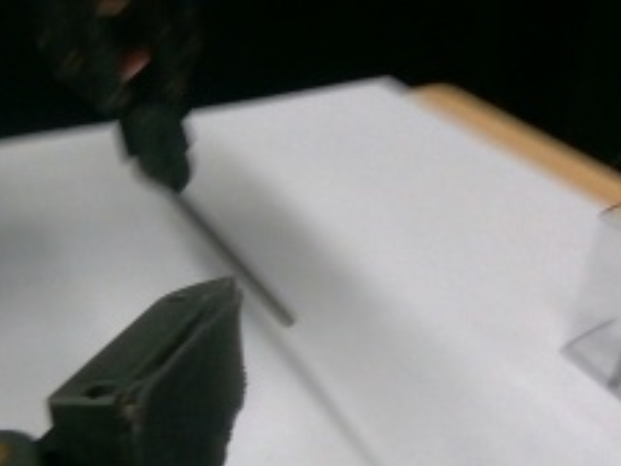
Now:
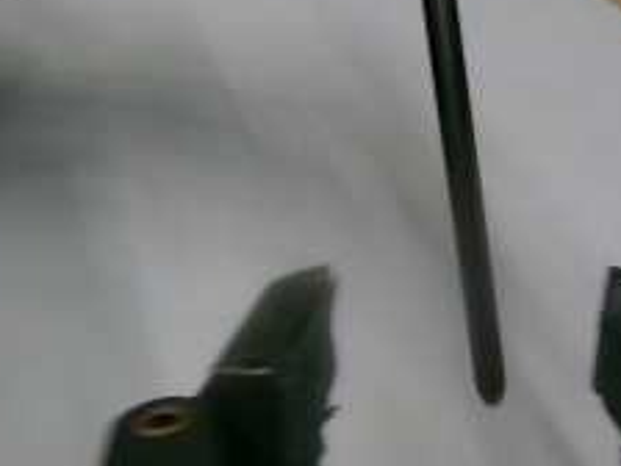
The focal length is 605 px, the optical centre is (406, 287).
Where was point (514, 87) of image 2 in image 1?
[393, 204]
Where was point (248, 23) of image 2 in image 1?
hidden
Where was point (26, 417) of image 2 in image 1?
out of view
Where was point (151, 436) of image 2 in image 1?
on the gripper
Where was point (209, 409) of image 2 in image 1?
on the gripper
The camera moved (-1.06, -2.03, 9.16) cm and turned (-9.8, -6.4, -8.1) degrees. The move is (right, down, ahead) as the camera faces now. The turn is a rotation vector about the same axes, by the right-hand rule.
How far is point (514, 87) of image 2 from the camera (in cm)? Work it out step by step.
In image 1: (393, 204)
Lens distortion: small
With the camera's turn undone = (393, 204) rotated by (9.8, 6.4, 8.1) degrees = (481, 98)
Parallax in x = 481 - 514 = -33 px
Pixels from centre = 481 - 406 = 75 px
Depth = (focal length × move right - pixels from centre × move ahead) / parallax = (605 × (-1.06) - 75 × 9.16) / (-33) = (-641.3 - 687) / (-33) = -1328.3 / (-33) = 40.3 cm
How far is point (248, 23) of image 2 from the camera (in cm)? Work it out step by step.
In image 1: hidden, so can't triangulate
Estimated depth ≈ 42.5 cm
